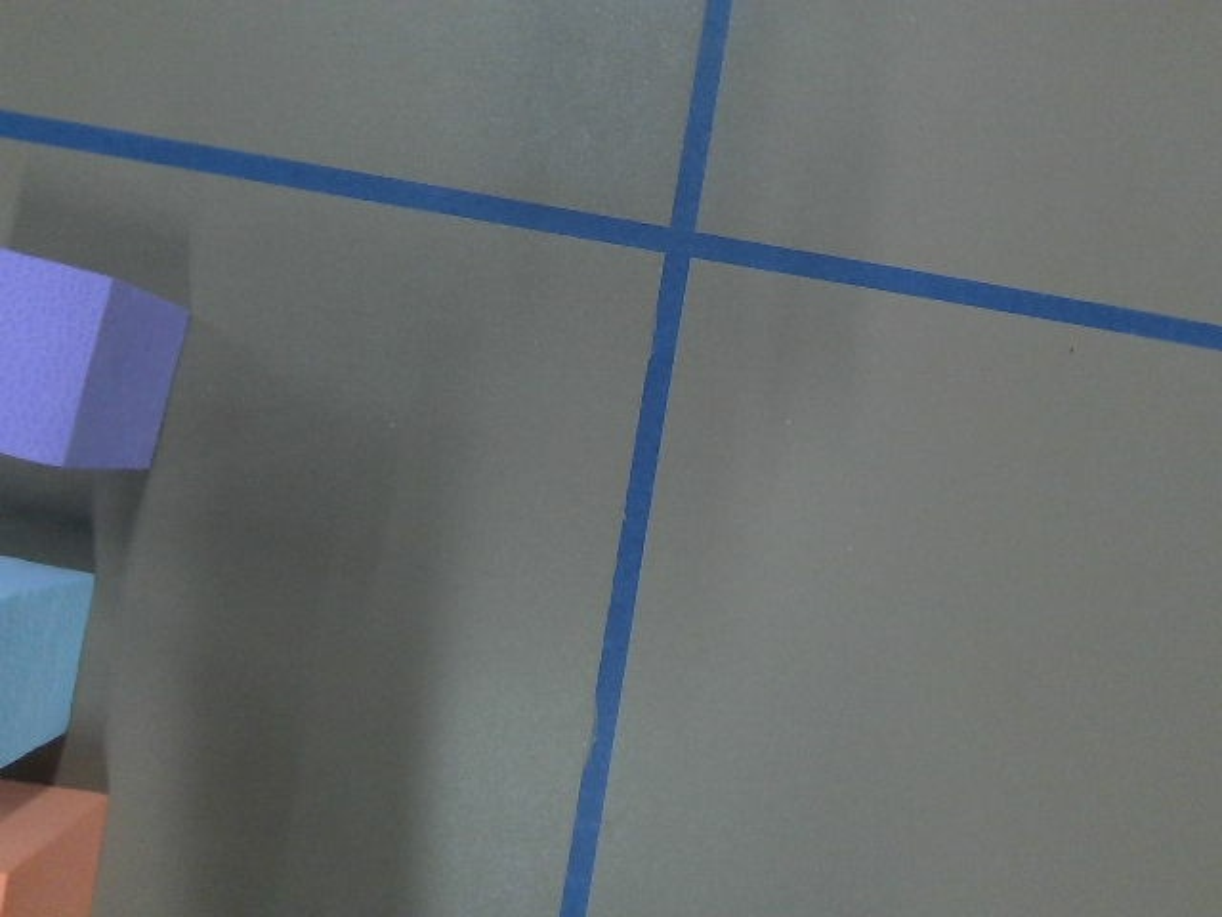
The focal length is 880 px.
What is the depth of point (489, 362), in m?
0.338
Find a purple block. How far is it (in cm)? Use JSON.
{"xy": [90, 344], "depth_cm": 26.8}
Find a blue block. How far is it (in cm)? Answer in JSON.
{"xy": [44, 600], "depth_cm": 29.2}
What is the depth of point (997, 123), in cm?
35.5
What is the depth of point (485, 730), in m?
0.336
